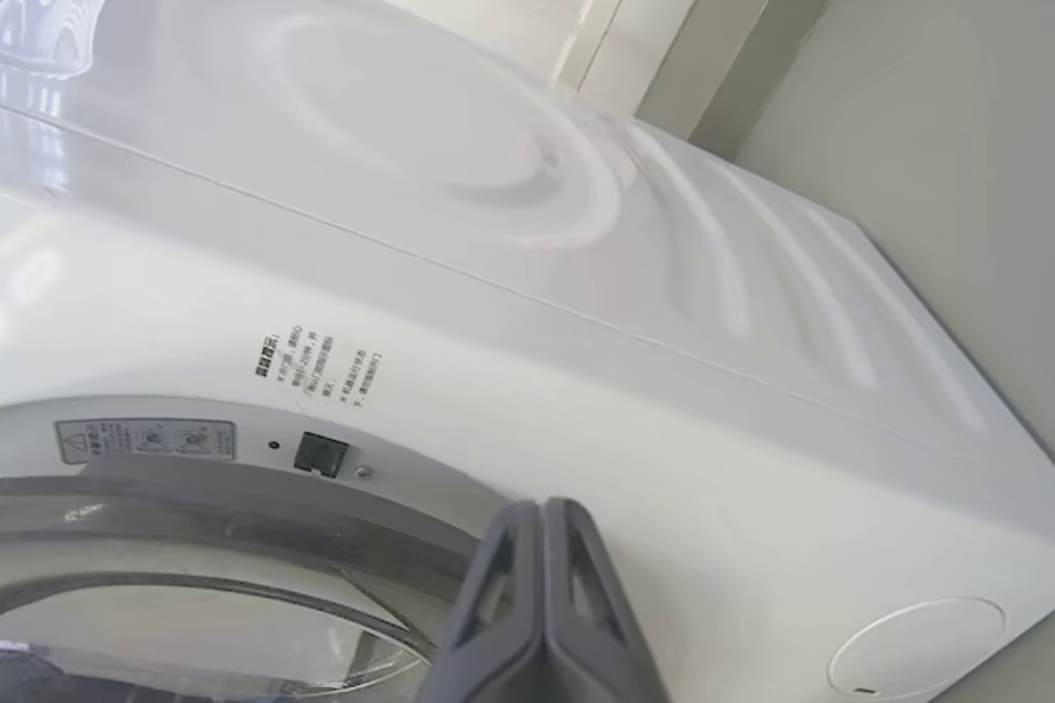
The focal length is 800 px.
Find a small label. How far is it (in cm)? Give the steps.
Position in the image: (91, 435)
Edge pixels: (58, 442), (235, 438)
Size in pixels = sqrt((235 - 58)^2 + (442 - 438)^2) = 177 px
Physical size: about 6.7 cm
Distance = focal length * physical size / size in pixels = 800 * 6.7 / 177 = 30.3 cm
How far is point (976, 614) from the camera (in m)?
0.448
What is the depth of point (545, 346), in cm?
32.0
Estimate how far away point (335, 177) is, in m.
0.338
